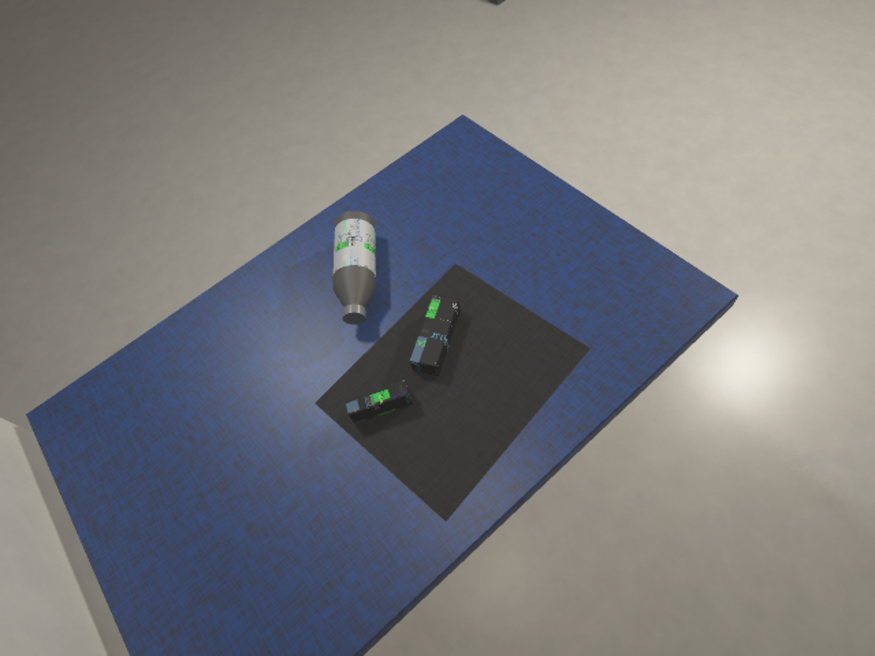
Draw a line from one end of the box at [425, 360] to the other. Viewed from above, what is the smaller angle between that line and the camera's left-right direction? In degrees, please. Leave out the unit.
73
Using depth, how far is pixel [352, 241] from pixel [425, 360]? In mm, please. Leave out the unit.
205
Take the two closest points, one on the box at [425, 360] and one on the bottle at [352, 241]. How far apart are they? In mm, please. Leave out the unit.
78
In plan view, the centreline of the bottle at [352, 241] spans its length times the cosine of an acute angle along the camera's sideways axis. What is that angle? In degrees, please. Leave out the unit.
86
